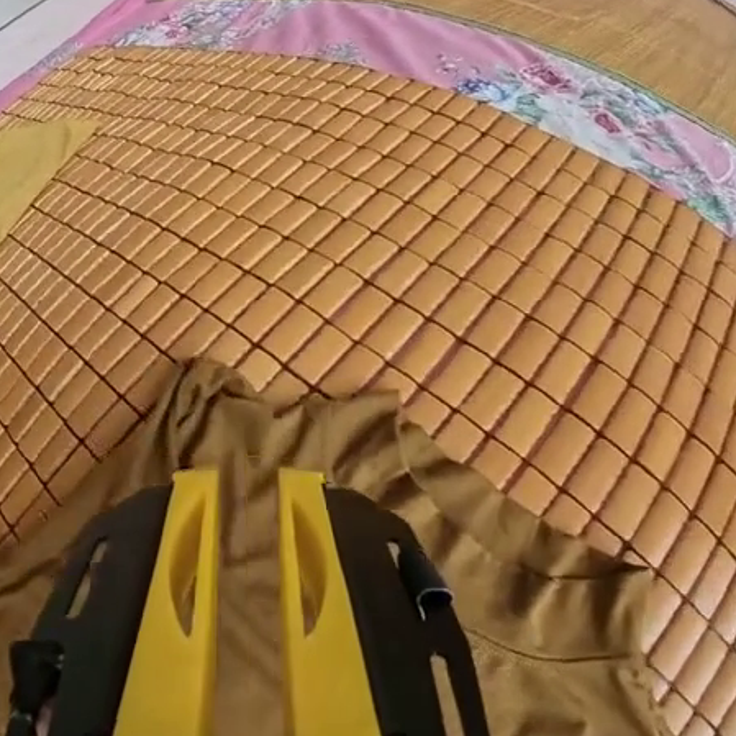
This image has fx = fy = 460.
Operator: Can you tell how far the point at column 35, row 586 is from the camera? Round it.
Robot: The camera is 19 cm from the point at column 35, row 586.
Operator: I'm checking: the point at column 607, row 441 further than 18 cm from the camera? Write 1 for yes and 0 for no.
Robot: 1
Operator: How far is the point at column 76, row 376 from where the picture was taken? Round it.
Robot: The camera is 25 cm from the point at column 76, row 376.
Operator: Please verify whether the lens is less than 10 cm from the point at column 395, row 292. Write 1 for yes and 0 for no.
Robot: 0
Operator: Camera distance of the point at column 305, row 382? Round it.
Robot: Depth: 25 cm.
